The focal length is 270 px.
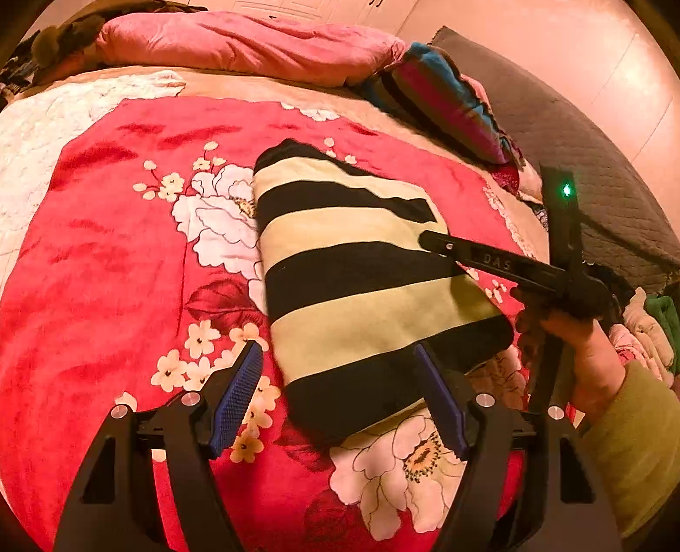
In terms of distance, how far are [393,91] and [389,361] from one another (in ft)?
2.542

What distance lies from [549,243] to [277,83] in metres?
0.673

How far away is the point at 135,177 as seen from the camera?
207 mm

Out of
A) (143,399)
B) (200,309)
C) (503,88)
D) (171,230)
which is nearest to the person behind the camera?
(143,399)

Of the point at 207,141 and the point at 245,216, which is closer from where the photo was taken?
the point at 245,216

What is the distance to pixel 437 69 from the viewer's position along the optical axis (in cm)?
51.0

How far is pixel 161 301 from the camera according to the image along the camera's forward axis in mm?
168

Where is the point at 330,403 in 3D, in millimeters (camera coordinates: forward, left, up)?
(145, 5, -75)

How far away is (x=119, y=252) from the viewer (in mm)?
167

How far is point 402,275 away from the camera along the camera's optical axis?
0.189 m

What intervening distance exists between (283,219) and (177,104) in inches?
12.19

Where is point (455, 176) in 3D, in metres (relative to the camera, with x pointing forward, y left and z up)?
(0.547, -0.268, 0.231)

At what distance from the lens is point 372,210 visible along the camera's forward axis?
0.227 meters

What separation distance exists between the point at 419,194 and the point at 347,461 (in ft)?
0.902

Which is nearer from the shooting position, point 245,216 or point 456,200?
point 245,216

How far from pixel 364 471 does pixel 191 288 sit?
19.1 centimetres

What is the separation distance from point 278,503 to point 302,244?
184 mm

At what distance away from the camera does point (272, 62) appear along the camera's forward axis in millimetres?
500

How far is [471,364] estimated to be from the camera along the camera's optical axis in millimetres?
176

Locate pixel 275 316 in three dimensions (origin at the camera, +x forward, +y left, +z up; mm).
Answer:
(174, 43, -27)

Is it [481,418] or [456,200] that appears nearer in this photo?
[481,418]

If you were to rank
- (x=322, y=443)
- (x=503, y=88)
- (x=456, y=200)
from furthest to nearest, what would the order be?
(x=503, y=88) > (x=456, y=200) > (x=322, y=443)

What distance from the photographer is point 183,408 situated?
0.067 metres
